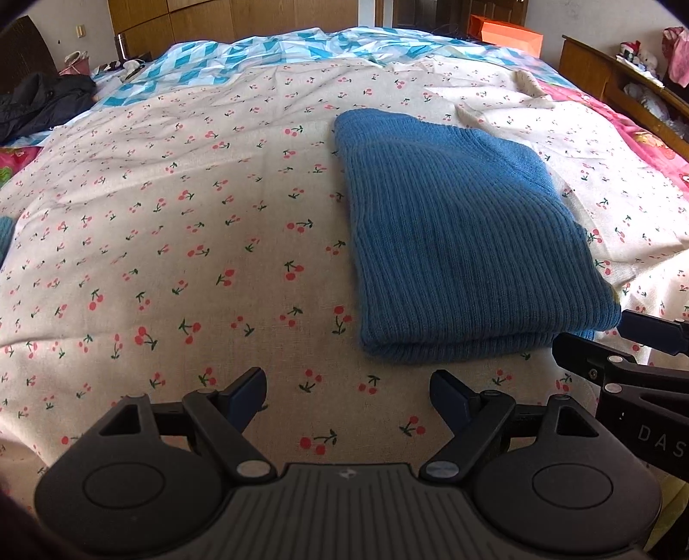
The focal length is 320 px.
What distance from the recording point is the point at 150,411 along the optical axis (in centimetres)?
7.6

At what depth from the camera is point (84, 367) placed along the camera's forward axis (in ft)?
0.519

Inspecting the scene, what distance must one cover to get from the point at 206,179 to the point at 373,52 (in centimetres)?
60.9

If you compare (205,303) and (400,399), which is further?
(205,303)

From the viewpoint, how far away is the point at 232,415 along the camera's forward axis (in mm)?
99

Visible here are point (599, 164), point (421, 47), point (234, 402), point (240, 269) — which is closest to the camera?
point (234, 402)

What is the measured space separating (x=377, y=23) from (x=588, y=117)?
2604 mm

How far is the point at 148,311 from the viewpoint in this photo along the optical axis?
18.2 cm

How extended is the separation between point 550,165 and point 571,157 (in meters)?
0.074

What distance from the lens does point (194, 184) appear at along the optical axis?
0.870 ft

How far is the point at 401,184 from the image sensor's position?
0.621 feet

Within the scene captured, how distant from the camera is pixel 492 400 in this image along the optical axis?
0.292 ft

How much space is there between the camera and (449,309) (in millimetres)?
157

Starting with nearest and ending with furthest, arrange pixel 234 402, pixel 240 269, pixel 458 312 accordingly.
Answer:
pixel 234 402 → pixel 458 312 → pixel 240 269

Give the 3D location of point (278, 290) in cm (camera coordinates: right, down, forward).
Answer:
(-4.2, -0.4, 19.4)

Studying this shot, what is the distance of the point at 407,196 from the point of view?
18.3 centimetres

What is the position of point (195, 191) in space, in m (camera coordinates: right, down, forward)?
(-0.139, -0.098, 0.260)

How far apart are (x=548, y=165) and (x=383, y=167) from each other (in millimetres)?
197

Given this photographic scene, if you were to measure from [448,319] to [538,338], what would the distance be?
65 mm

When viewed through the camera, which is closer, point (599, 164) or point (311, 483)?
point (311, 483)

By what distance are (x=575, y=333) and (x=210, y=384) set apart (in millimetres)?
218

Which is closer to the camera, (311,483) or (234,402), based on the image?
(311,483)

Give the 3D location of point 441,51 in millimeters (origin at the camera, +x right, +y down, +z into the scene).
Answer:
(200, -523, 509)
